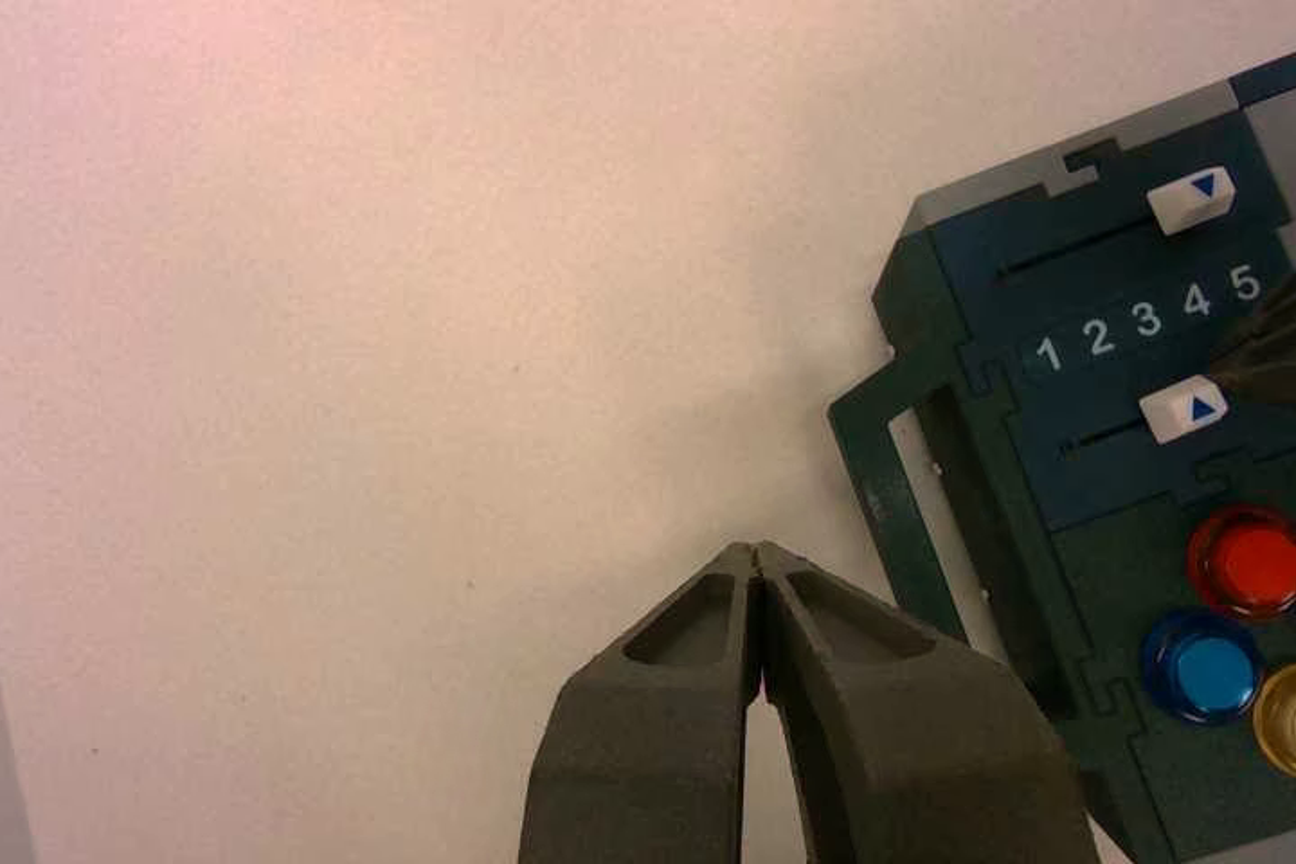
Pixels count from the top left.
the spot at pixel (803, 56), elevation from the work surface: 0mm
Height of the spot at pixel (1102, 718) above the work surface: 85mm
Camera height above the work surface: 324mm
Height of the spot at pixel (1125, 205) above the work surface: 86mm
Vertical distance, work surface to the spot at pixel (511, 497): 0mm
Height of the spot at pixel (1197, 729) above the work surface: 85mm
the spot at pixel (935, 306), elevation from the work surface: 85mm
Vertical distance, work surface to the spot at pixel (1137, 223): 85mm
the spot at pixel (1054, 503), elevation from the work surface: 86mm
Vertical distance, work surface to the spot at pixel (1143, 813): 85mm
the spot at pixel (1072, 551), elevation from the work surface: 85mm
